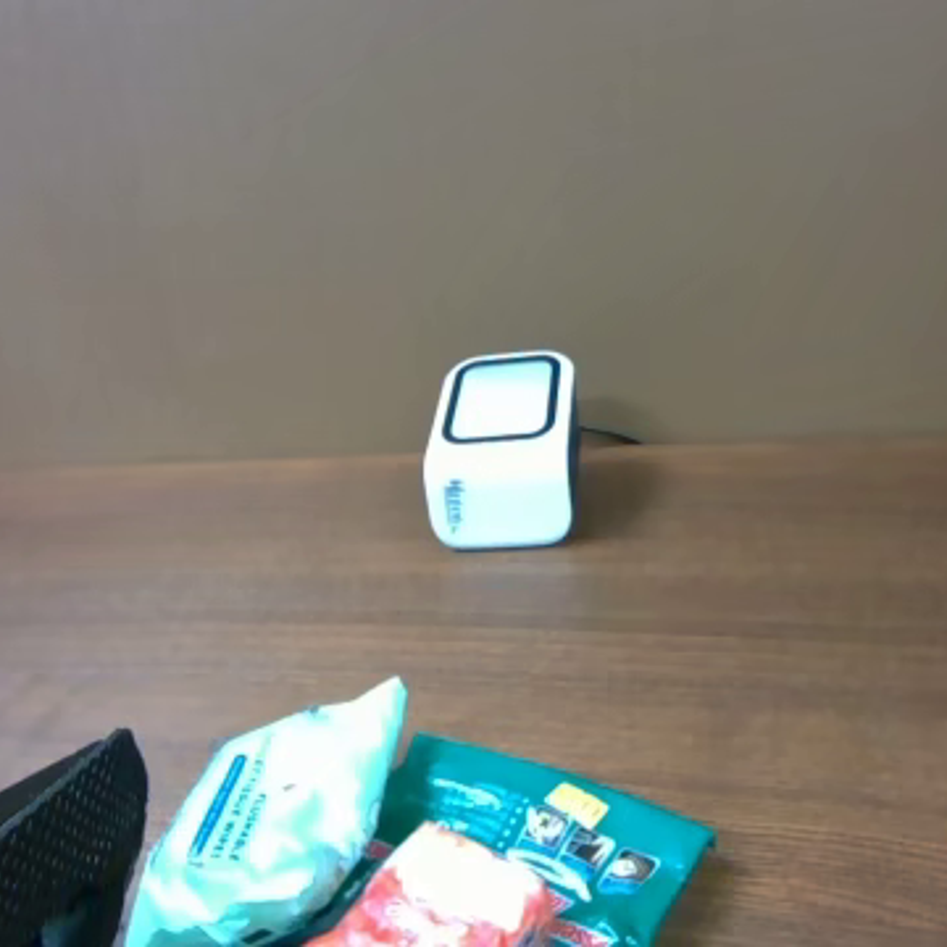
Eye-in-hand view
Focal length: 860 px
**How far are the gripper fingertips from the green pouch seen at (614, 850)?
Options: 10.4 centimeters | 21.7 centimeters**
21.7 centimeters

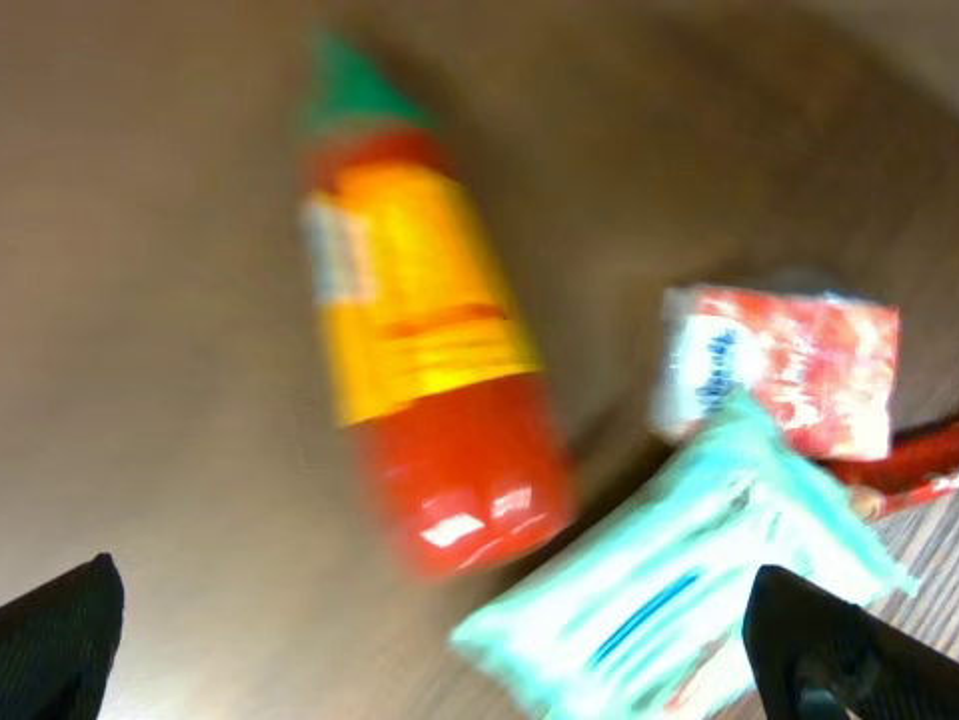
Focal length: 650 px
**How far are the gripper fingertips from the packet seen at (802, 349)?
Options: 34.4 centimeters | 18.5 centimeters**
18.5 centimeters

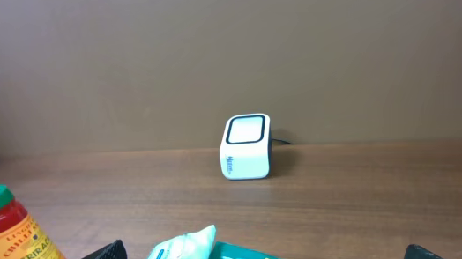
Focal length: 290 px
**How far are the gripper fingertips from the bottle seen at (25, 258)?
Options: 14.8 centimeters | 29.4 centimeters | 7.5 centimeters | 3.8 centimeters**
29.4 centimeters

